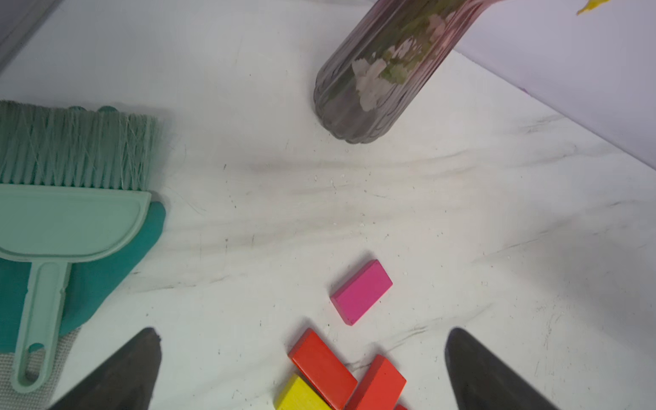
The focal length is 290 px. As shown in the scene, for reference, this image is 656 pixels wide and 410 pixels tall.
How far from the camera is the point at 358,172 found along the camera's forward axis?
0.336 m

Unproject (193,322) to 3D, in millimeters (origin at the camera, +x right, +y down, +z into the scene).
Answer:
(-114, 92, 242)

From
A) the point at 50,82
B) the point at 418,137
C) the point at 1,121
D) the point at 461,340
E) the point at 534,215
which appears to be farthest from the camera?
the point at 534,215

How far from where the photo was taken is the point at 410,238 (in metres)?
0.343

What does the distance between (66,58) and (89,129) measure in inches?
3.76

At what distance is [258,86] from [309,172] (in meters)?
0.109

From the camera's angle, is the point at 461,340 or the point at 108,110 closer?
the point at 461,340

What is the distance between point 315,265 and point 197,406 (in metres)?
0.143

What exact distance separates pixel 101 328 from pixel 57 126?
152 mm

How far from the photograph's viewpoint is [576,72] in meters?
0.480

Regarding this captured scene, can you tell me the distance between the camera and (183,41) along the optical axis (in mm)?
289

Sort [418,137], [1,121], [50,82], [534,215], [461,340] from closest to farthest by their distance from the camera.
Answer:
[461,340]
[1,121]
[50,82]
[418,137]
[534,215]

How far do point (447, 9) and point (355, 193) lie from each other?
0.604 ft

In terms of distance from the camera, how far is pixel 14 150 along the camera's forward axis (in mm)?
195

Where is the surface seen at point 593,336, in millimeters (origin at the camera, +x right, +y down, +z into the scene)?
(347, 159, 420)

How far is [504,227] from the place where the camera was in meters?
0.404

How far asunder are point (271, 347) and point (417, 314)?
15.9 cm

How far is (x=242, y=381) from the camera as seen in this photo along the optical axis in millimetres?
247

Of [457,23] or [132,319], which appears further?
[132,319]

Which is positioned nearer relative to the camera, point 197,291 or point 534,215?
point 197,291

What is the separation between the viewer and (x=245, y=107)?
300 millimetres

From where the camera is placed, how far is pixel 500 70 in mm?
488

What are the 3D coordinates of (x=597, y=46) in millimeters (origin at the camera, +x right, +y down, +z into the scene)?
(391, -218, 433)
